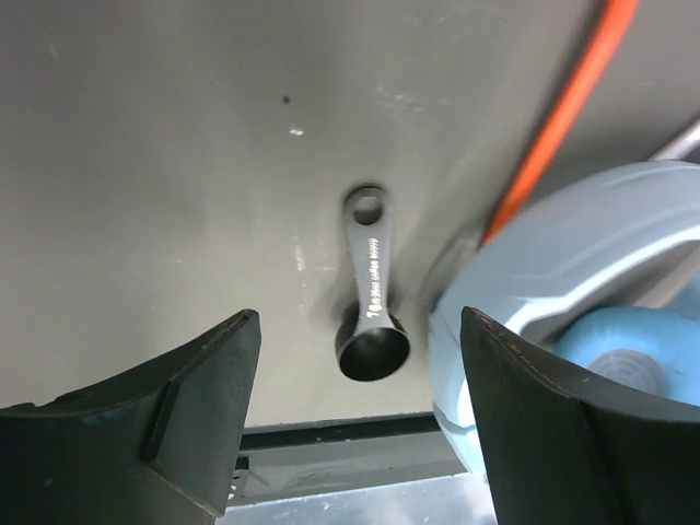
Question: How far should you strafe to line up with the black scoop spoon at 373,347?
Answer: 8 mm to the right to line up with the black scoop spoon at 373,347.

Question: how much further does the gripper need to advance to be level with the black scoop spoon at 373,347
Answer: Around 28 mm forward.

